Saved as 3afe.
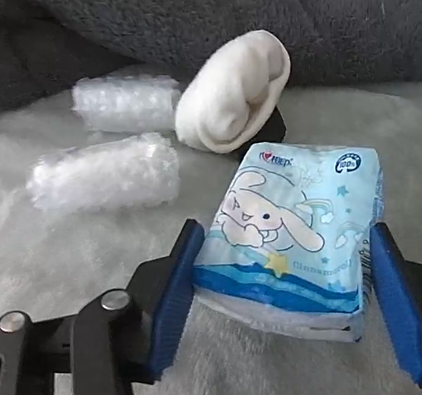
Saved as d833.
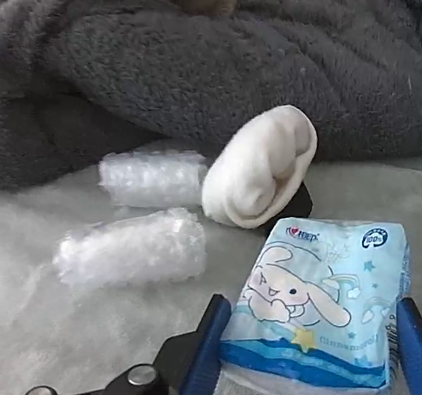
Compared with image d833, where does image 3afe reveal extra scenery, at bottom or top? bottom
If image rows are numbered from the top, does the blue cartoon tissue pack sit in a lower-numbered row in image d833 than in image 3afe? no
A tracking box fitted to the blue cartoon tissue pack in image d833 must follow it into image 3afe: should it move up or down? up
